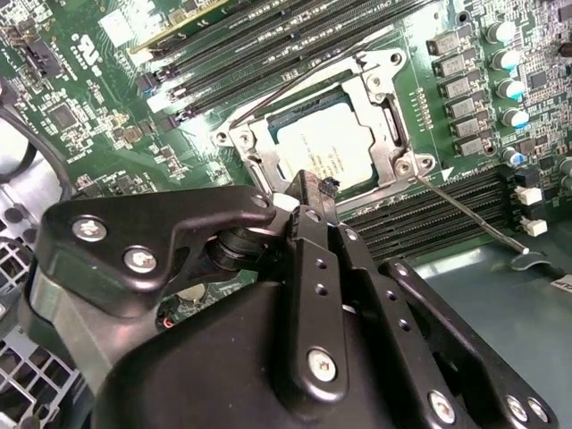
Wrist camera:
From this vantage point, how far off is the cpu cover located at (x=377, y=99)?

17.2cm from the camera.

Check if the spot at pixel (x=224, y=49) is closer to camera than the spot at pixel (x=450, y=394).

No.

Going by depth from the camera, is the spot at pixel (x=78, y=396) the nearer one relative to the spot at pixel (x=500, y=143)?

No.

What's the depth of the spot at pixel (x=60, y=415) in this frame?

22.6cm.

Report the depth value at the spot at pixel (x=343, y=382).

It's about 6.2cm away.

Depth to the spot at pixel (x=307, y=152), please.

About 18.0cm.

